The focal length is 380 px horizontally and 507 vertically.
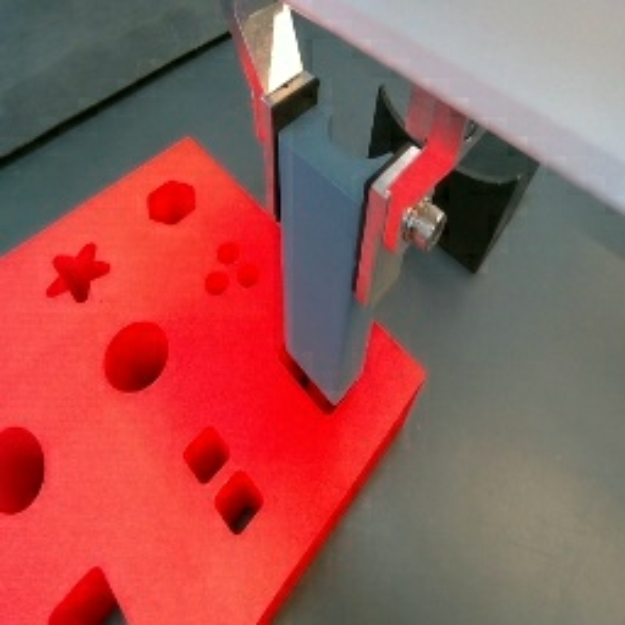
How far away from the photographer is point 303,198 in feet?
0.430

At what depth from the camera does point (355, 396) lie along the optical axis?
0.209 metres

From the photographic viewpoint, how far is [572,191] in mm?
370

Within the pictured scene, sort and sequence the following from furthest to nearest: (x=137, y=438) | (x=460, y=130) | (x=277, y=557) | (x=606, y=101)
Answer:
(x=137, y=438) → (x=277, y=557) → (x=460, y=130) → (x=606, y=101)

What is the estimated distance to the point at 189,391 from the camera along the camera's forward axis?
20.5 centimetres

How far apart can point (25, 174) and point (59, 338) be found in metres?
0.207

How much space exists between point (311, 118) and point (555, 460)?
234 mm

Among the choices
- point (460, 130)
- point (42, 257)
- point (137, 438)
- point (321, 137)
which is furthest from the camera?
point (42, 257)

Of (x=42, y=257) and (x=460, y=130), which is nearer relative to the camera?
(x=460, y=130)

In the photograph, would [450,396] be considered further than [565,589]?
Yes

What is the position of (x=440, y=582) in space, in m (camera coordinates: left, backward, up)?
(-0.076, -0.213, -0.113)

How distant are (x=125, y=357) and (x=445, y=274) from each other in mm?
245

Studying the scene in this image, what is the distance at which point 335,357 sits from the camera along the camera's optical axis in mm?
165

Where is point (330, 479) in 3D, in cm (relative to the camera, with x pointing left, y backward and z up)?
(-1.3, -18.8, -6.1)

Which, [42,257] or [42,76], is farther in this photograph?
[42,76]

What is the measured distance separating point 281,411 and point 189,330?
66 millimetres

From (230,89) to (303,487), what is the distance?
355 mm

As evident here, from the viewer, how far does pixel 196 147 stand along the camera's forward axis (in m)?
0.295

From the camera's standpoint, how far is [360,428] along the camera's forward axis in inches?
7.91

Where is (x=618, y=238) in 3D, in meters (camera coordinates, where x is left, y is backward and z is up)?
(-0.284, -0.343, 0.052)

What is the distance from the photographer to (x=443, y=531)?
0.226m

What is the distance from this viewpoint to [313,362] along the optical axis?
182 mm

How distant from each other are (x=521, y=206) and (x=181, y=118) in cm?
34.2
